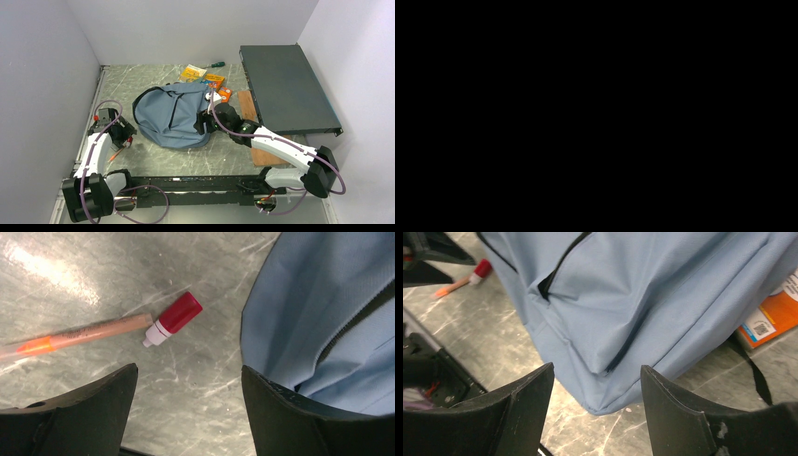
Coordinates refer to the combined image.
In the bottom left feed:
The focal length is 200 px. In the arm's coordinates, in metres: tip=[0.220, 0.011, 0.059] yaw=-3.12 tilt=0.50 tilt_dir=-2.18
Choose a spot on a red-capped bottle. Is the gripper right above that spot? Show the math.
Red-capped bottle: pixel (172, 318)
Going straight down, the gripper lands at: (174, 338)
Error right in the picture ~ -0.004 m
Error up in the picture ~ 0.027 m
Picture right, in the arm's axes = (cos(yaw), sin(yaw)) = (cos(-3.12), sin(-3.12)) = (-1.000, -0.022)
Picture up, in the arm's axes = (-sin(yaw), cos(yaw)) = (0.022, -1.000)
Move = error right * picture right + error up * picture up = -0.004 * (-1.000, -0.022) + 0.027 * (0.022, -1.000) = (0.005, -0.027) m
Goal = tip + move = (0.220, 0.011) + (0.005, -0.027) = (0.225, -0.016) m
Length of the move = sqrt(0.005**2 + (-0.027)**2) = 0.027 m
Lined up (within 0.02 m)? 0.027 >= 0.02, so no
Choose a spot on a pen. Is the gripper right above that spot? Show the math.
Pen: pixel (79, 334)
Going straight down, the gripper lands at: (174, 338)
Error right in the picture ~ -0.078 m
Error up in the picture ~ 0.018 m
Picture right, in the arm's axes = (cos(yaw), sin(yaw)) = (cos(-3.12), sin(-3.12)) = (-1.000, -0.022)
Picture up, in the arm's axes = (-sin(yaw), cos(yaw)) = (0.022, -1.000)
Move = error right * picture right + error up * picture up = -0.078 * (-1.000, -0.022) + 0.018 * (0.022, -1.000) = (0.078, -0.016) m
Goal = tip + move = (0.220, 0.011) + (0.078, -0.016) = (0.298, -0.005) m
Length of the move = sqrt(0.078**2 + (-0.016)**2) = 0.080 m
Lined up (within 0.02 m)? 0.080 >= 0.02, so no
